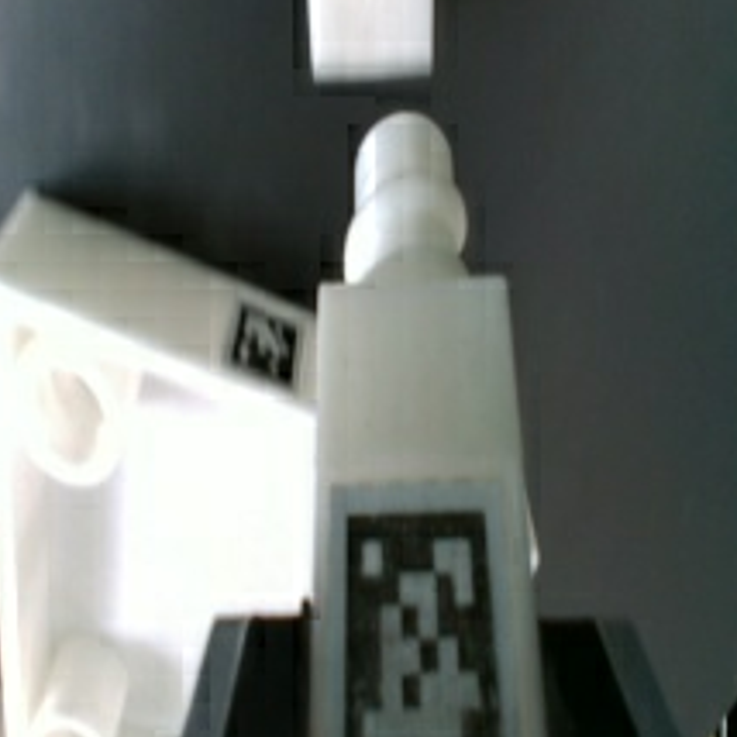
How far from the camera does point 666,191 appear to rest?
180 millimetres

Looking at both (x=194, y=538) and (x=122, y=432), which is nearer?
(x=122, y=432)

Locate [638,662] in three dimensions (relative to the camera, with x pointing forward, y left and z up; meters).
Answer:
(0.075, -0.038, -0.023)

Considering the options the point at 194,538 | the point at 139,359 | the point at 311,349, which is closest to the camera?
the point at 139,359

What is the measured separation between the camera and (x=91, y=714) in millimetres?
236

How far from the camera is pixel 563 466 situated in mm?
220

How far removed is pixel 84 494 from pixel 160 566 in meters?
0.03

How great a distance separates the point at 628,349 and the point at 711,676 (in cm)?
13.1

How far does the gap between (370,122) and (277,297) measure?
0.05 metres

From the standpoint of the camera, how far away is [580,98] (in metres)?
0.17

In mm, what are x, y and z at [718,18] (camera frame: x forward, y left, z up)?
(162, -105, 59)

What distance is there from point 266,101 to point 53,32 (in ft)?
0.21

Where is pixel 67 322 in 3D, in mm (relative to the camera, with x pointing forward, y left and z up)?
(161, 88, 8)

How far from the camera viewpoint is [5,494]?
7.58 inches

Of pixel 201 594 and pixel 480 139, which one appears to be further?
pixel 201 594

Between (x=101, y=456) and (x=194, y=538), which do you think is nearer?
(x=101, y=456)

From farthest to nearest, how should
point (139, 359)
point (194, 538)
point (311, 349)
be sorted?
point (194, 538) > point (311, 349) > point (139, 359)

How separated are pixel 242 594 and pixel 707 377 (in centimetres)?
19.6

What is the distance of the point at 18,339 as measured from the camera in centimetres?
17.9

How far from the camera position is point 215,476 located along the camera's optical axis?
0.22 metres

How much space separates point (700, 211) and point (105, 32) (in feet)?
0.64

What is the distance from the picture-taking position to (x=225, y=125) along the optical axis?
17.3 centimetres

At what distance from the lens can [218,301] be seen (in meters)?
0.19
